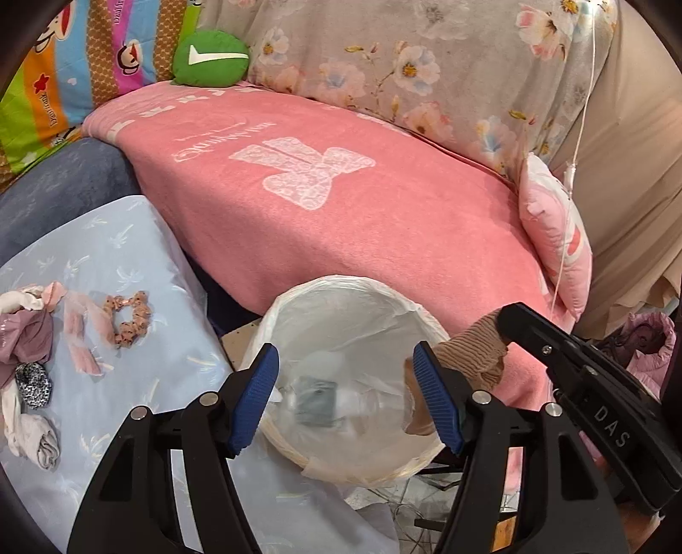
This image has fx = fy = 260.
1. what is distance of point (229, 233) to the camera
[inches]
Around 15.8 inches.
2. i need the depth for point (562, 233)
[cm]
Roughly 43.7 centimetres.
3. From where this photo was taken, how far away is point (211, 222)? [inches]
Its depth is about 16.1 inches.
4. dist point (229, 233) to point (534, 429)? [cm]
44.6 centimetres
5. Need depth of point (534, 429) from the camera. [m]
Somewhere near 0.061 metres.
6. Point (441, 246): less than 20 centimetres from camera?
No
